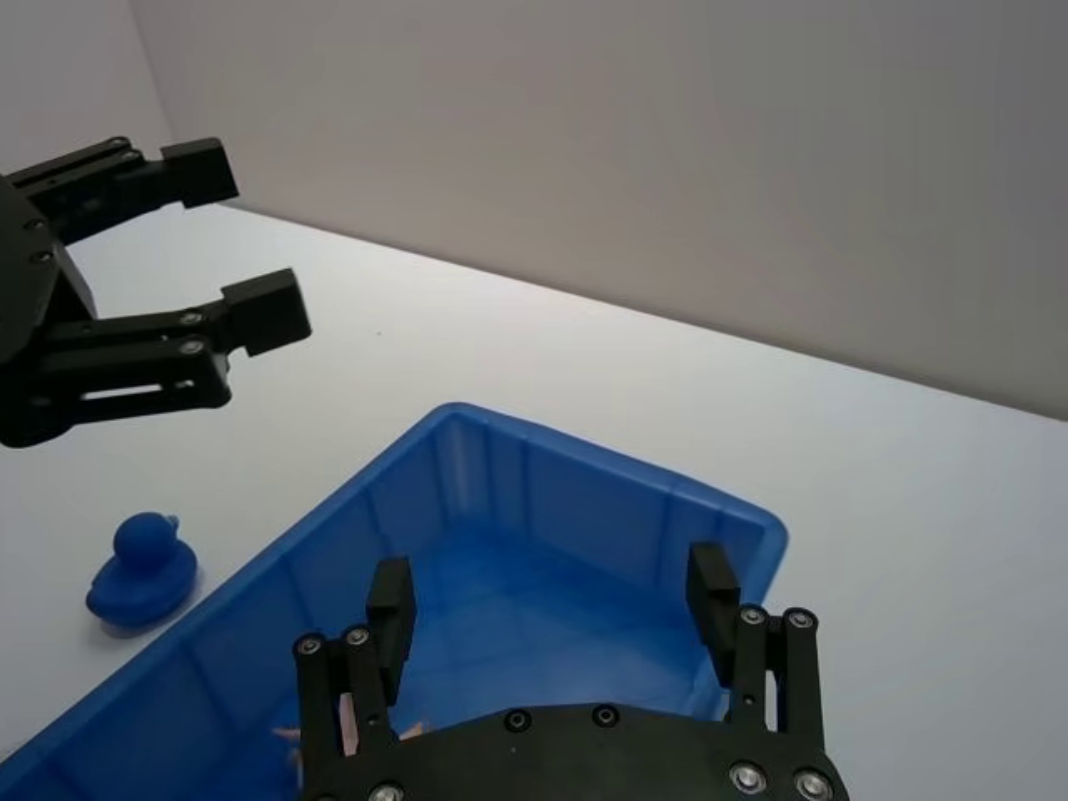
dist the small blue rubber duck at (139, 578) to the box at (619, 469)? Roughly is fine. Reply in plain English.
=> Somewhere around 236 mm.
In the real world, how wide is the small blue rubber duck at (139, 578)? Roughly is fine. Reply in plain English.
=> Roughly 42 mm.
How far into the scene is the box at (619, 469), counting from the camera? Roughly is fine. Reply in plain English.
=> The depth is 298 mm.
